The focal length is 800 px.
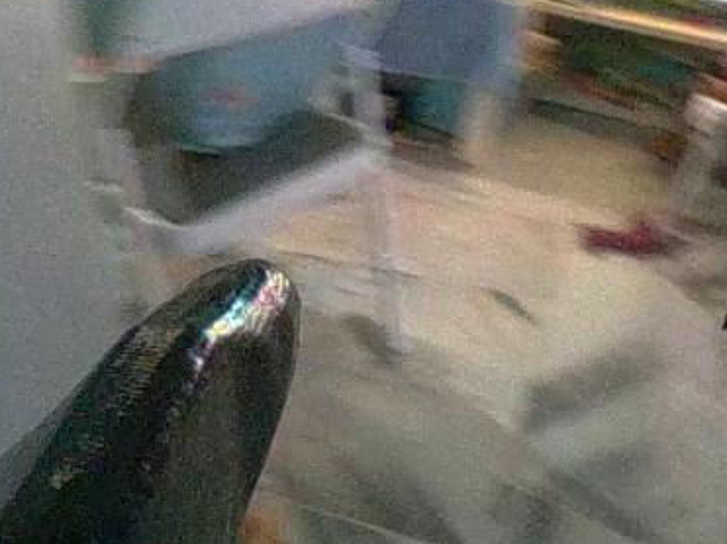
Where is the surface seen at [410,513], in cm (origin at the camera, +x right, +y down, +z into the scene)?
(6.3, 31.6, 104.2)

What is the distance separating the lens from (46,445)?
68 millimetres

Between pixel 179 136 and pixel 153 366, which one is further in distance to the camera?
pixel 179 136

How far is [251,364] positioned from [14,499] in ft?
0.098

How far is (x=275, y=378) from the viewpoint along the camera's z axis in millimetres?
98

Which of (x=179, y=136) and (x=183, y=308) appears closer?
(x=183, y=308)

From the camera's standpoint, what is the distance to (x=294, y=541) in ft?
3.302

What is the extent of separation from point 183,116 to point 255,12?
149mm

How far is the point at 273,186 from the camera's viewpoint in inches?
37.71

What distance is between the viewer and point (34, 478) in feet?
0.212

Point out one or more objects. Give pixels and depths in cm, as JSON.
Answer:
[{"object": "pale blue high chair", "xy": [275, 2], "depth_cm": 87.2}]

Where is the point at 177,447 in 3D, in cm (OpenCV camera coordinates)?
(-1.5, 1.5, 6.8)

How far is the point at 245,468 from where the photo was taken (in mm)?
91

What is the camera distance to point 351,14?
997mm

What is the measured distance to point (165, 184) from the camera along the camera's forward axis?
3.074ft
